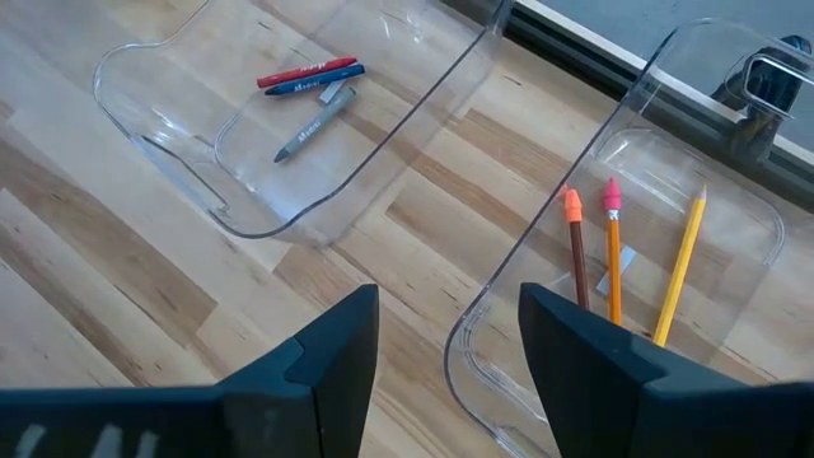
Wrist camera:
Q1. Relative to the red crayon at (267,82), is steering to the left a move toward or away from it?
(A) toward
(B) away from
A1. (A) toward

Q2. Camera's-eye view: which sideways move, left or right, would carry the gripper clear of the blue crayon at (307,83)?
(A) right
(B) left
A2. (A) right

